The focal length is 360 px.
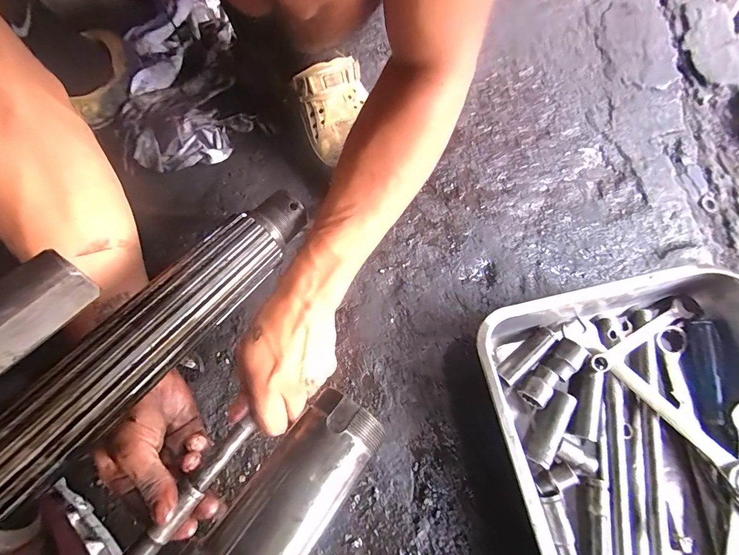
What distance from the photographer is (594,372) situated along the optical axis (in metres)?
0.378

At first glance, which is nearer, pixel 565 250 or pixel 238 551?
pixel 238 551

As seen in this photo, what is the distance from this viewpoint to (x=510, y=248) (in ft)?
1.523

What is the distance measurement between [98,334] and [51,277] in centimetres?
15.2

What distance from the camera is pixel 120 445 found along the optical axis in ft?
0.897

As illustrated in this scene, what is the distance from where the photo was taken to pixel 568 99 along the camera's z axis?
1.753 feet

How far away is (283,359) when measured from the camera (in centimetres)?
29.9

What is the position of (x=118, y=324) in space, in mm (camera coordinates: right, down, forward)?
(-176, 33, 252)

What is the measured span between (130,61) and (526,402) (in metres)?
0.704

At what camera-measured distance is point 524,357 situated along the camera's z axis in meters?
0.383

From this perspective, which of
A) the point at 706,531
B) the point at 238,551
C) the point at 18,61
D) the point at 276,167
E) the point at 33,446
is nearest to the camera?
the point at 238,551

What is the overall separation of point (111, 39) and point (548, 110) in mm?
634

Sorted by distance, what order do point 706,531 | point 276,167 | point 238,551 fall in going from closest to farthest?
1. point 238,551
2. point 706,531
3. point 276,167

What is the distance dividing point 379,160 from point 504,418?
0.848 feet

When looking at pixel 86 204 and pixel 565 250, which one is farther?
pixel 565 250

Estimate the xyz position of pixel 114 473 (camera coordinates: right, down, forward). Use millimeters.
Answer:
(-204, 157, 287)

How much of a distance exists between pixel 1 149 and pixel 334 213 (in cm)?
23.8

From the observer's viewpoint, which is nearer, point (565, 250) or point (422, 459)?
point (422, 459)

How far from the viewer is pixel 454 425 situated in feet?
1.282

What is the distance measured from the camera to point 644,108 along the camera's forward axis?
52.2 centimetres

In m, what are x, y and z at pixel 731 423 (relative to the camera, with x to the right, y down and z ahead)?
(0.355, 0.144, 0.352)

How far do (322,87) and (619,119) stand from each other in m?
0.426

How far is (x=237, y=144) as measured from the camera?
1.723 ft
